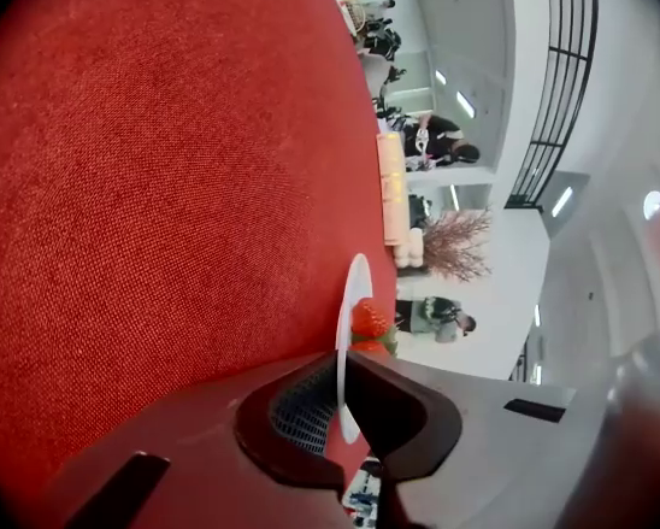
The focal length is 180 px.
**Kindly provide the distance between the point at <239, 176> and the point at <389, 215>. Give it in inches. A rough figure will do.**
It comes to 12 inches.

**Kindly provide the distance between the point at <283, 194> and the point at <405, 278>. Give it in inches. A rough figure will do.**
It comes to 122 inches.

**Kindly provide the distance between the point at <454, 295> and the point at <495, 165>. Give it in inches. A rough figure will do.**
It comes to 94 inches.

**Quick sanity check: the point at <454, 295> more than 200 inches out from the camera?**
nope

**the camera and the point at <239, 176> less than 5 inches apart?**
yep

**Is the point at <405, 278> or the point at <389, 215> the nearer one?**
The point at <389, 215>, it seems.

